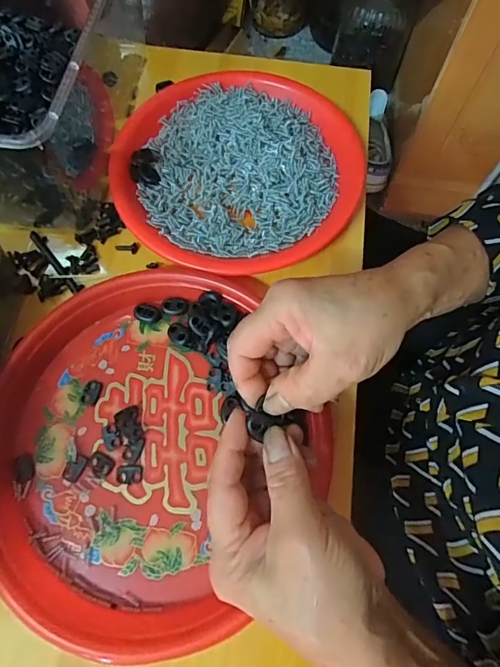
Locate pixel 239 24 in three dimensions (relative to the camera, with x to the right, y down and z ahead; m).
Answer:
(-0.028, -0.831, 1.049)

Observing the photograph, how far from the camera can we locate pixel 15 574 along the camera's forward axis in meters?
0.296

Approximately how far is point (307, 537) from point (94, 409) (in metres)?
0.190

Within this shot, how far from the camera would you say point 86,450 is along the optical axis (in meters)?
0.333

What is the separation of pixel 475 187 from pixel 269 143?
68.2cm

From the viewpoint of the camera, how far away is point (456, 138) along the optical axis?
75.7cm

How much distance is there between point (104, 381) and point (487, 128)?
78.3cm

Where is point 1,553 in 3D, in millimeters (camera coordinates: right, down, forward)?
(-154, 131, 298)

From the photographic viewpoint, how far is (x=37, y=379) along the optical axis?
0.345 m

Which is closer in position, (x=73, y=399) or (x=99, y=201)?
(x=73, y=399)

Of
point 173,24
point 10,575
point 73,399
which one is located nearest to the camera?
point 10,575

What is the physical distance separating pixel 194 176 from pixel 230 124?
6.1 centimetres

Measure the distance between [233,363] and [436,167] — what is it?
0.774 metres

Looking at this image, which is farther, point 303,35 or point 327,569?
point 303,35

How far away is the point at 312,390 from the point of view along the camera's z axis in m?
0.234

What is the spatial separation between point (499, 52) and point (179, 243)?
61.3 centimetres

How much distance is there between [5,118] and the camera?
36.2 cm

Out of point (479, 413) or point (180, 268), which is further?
point (180, 268)

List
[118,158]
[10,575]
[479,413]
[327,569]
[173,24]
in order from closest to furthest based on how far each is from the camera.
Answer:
[327,569] < [479,413] < [10,575] < [118,158] < [173,24]

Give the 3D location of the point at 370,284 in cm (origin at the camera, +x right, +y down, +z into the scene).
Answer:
(6.5, -2.8, 23.5)

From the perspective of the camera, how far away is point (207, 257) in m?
0.358

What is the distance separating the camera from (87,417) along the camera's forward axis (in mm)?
339

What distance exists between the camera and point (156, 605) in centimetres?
31.2
